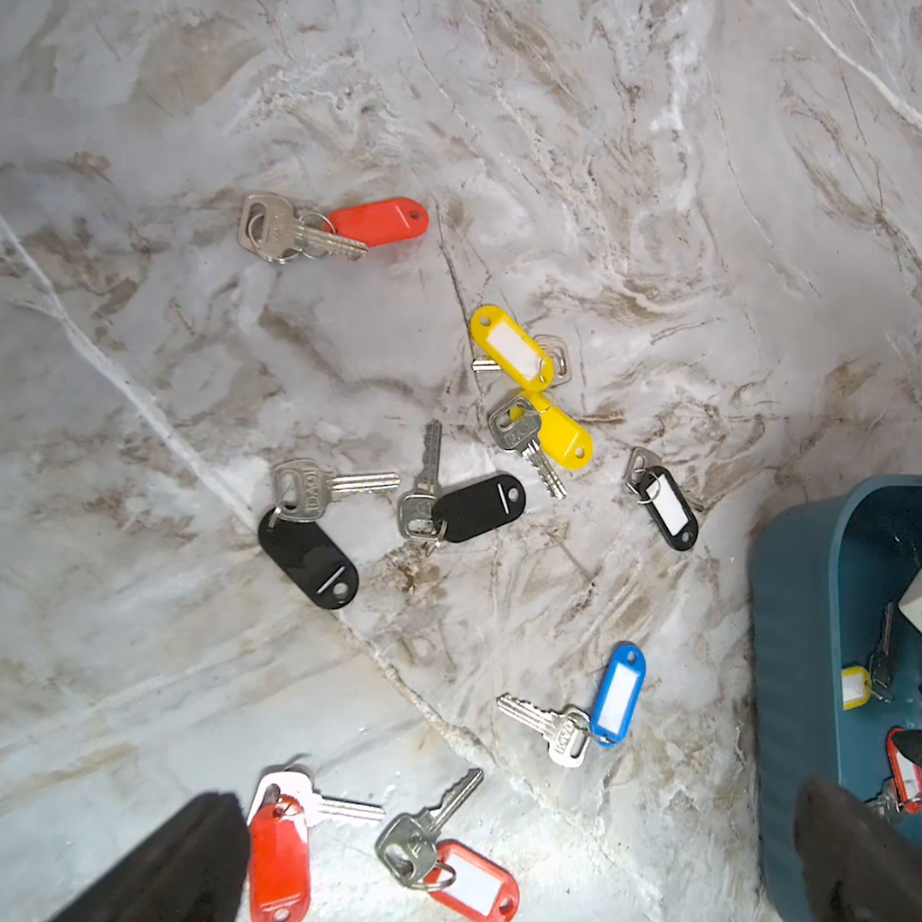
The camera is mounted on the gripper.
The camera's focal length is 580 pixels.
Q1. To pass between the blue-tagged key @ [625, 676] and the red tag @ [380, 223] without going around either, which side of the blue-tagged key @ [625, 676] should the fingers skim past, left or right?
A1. Left

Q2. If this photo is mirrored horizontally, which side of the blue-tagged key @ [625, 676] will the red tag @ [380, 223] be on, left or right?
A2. Right

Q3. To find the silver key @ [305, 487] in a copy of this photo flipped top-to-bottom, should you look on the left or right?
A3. Left

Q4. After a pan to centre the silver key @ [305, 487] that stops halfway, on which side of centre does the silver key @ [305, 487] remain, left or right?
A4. Left

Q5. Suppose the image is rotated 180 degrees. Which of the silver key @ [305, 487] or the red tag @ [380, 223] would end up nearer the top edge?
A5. The silver key

